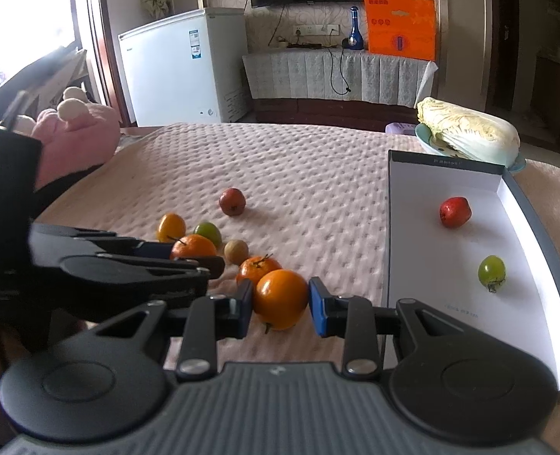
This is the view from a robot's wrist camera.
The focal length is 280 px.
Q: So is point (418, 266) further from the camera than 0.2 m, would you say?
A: yes
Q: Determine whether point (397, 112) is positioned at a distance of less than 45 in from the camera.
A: no
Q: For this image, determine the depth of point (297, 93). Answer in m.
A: Roughly 1.732 m.
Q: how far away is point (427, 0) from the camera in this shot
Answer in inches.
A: It's about 39.2 in away.
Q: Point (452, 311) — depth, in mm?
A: It's 198 mm away.
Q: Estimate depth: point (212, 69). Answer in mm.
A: Somewhere near 1570 mm.
